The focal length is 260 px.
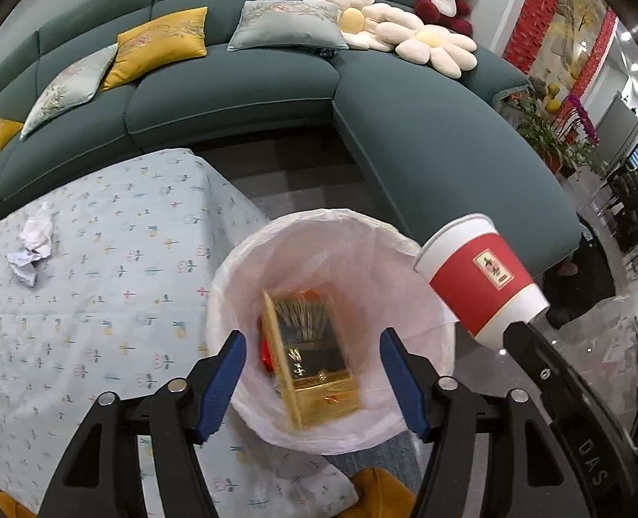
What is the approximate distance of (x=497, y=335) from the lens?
0.123 metres

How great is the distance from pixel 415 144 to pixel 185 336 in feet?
1.869

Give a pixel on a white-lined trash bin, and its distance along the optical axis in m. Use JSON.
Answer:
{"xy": [230, 302], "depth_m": 0.240}

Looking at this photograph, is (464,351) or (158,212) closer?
(158,212)

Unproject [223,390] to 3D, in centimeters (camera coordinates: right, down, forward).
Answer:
(-3.3, 4.6, 7.9)

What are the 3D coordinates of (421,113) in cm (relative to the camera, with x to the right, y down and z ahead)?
(28.0, -39.7, 59.5)

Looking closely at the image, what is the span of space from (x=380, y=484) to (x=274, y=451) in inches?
7.34

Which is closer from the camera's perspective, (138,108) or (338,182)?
(138,108)

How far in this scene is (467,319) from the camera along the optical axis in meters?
0.143

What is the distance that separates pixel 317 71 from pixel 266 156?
41.6cm

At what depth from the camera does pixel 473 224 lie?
0.511 ft

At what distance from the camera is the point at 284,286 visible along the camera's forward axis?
38.0cm

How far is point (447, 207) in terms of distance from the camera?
1.514 feet

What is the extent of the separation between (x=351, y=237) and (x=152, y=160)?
0.342 m

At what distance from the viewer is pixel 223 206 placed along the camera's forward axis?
40.3 cm

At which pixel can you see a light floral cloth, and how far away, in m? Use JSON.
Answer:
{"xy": [98, 285], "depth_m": 0.236}

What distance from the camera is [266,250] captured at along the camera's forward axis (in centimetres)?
28.2

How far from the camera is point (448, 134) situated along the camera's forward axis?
22.08 inches

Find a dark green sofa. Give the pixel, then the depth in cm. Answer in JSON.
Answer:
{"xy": [438, 128], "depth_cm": 56.8}

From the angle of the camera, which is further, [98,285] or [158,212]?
[158,212]
